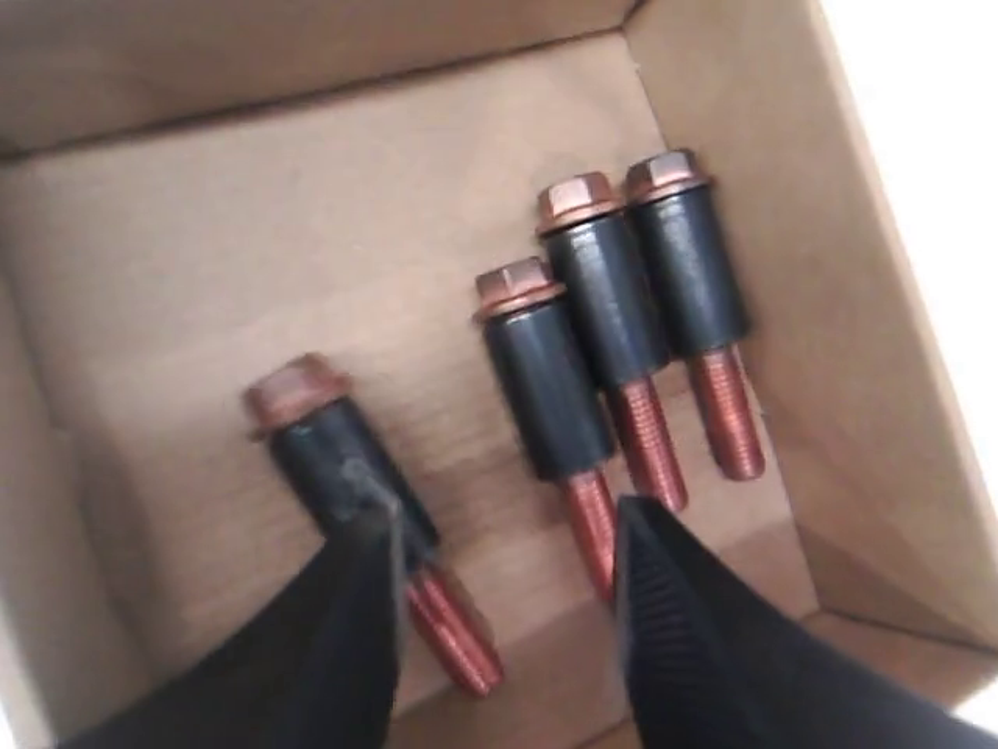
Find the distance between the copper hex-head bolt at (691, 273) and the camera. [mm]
164 mm
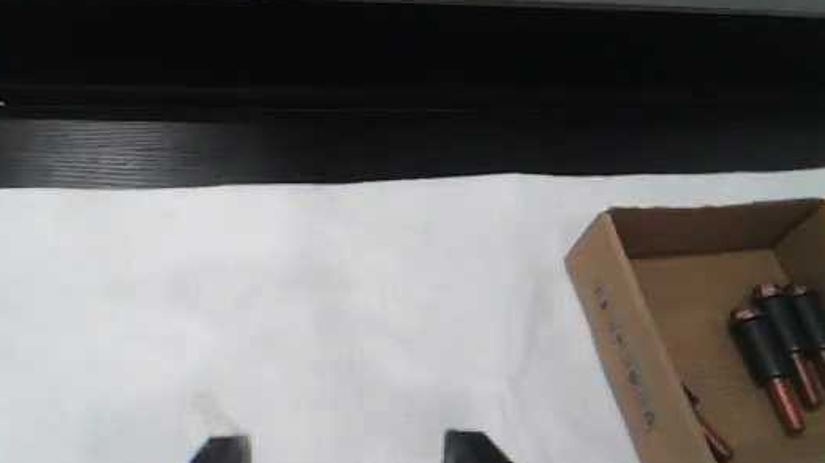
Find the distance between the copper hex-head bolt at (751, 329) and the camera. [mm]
443 mm
